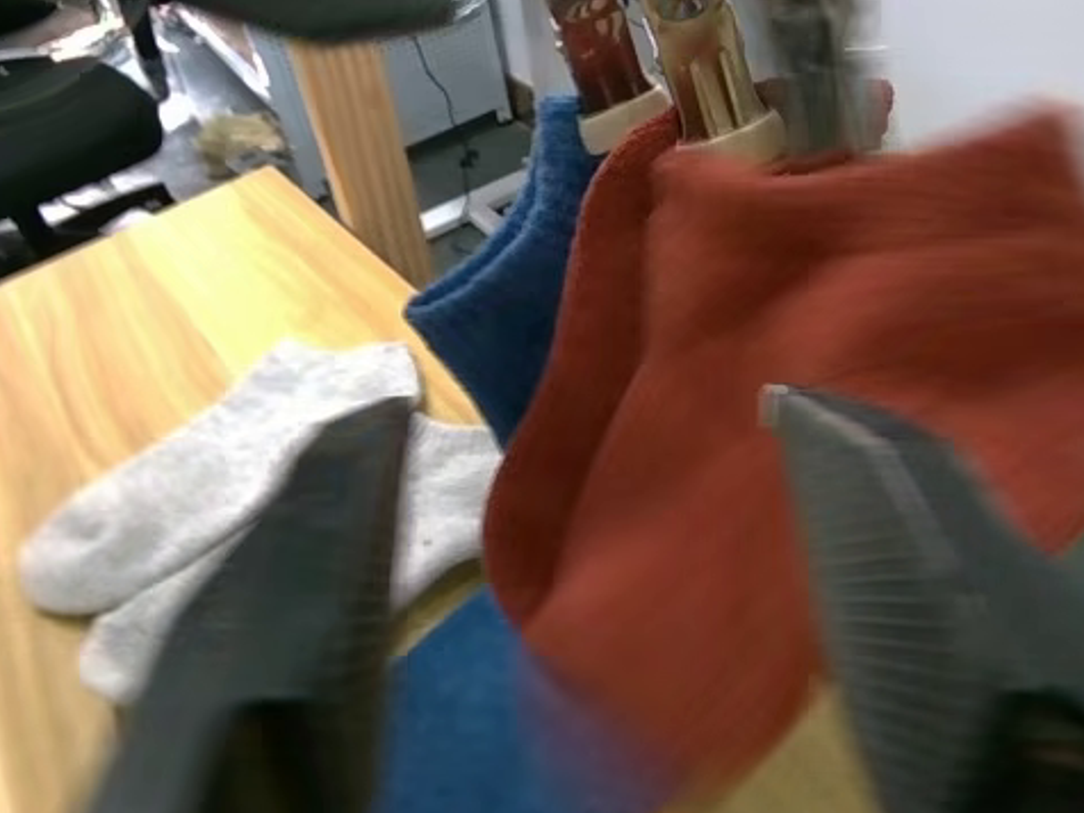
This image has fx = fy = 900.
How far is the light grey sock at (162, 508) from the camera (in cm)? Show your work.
Physical span ≈ 20.8 cm
Endpoints: (35, 602), (386, 345)
Span in pixels = √((386 − 35)² + (602 − 345)²) = 435 px
Distance from the camera = focal length × physical span / span in pixels = 900 × 20.8 / 435 = 43.0 cm
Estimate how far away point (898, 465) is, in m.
0.08
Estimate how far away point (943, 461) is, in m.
0.08
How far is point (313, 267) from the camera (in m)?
0.60
